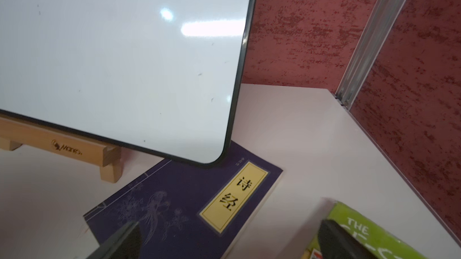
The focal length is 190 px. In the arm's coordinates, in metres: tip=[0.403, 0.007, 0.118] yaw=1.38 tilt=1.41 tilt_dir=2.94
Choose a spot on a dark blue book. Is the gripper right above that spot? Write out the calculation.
Dark blue book: at (192, 207)
Going straight down, the gripper lands: below the picture
Error right in the picture: about -0.035 m
Error up in the picture: about 0.070 m
Picture right, in the arm's axes = (cos(yaw), sin(yaw)) = (cos(1.38), sin(1.38)) = (0.190, 0.982)
Picture up, in the arm's axes = (-sin(yaw), cos(yaw)) = (-0.982, 0.190)
Move = error right * picture right + error up * picture up = -0.035 * (0.190, 0.982) + 0.070 * (-0.982, 0.190) = (-0.075, -0.021) m
Target = tip + move = (0.403, 0.007) + (-0.075, -0.021) = (0.328, -0.014) m
Length of the move = sqrt((-0.075)^2 + (-0.021)^2) = 0.078 m
Lined up (within 0.02 m)? 0.078 >= 0.02, so no
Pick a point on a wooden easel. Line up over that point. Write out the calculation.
Wooden easel: at (16, 132)
Going straight down, the gripper lands: below the picture
Error right in the picture: about -0.233 m
Error up in the picture: about 0.117 m
Picture right, in the arm's axes = (cos(yaw), sin(yaw)) = (cos(1.38), sin(1.38)) = (0.190, 0.982)
Picture up, in the arm's axes = (-sin(yaw), cos(yaw)) = (-0.982, 0.190)
Move = error right * picture right + error up * picture up = -0.233 * (0.190, 0.982) + 0.117 * (-0.982, 0.190) = (-0.159, -0.207) m
Target = tip + move = (0.403, 0.007) + (-0.159, -0.207) = (0.244, -0.200) m
Length of the move = sqrt((-0.159)^2 + (-0.207)^2) = 0.261 m
Lined up before the move (within 0.02 m)? 0.261 >= 0.02, so no
